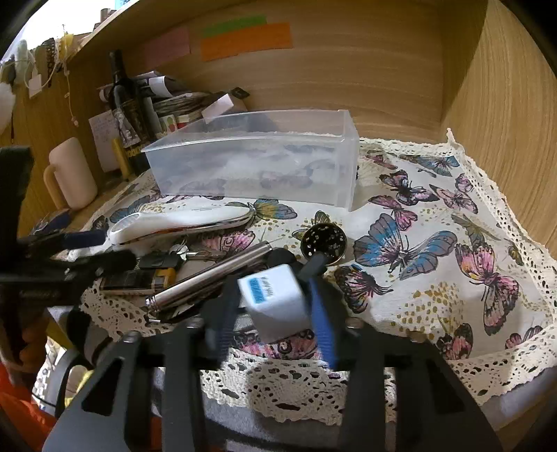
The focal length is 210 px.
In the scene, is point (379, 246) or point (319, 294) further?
point (379, 246)

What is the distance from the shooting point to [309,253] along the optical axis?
158mm

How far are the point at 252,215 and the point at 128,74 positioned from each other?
24.45 inches

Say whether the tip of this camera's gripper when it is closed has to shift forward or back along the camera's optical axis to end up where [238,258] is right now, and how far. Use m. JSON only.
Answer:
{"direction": "forward", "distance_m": 0.029}

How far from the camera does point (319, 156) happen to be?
186mm

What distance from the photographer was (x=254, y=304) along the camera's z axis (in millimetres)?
101

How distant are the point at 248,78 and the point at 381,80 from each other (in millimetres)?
281

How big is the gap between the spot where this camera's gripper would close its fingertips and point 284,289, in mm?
25

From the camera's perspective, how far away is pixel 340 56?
0.303 m

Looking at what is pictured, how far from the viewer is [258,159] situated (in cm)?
20.6

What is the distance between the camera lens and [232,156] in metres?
0.211

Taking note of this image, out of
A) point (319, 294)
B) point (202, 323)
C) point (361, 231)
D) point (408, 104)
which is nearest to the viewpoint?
point (202, 323)

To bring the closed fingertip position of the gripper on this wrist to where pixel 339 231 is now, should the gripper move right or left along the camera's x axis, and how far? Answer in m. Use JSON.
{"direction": "right", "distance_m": 0.047}

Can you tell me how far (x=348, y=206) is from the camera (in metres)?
0.210

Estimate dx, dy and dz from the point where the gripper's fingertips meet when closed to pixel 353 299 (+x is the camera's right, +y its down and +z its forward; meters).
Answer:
(0.054, 0.011, 0.004)

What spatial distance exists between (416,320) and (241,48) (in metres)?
0.525

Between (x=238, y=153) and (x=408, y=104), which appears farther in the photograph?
(x=408, y=104)

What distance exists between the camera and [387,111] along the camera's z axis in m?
0.348

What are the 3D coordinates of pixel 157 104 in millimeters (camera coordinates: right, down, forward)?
(-237, -260, 341)

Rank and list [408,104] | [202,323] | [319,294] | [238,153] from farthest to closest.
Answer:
1. [408,104]
2. [238,153]
3. [319,294]
4. [202,323]

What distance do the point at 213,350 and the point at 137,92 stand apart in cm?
45.9

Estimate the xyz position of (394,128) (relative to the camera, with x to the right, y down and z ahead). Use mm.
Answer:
(259, -218, 367)

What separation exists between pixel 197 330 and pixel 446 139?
0.470 meters

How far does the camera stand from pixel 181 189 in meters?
0.263

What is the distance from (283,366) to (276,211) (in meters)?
0.149

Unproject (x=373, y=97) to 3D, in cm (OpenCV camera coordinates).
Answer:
(20.3, -27.0, 34.1)

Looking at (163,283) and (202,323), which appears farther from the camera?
(163,283)
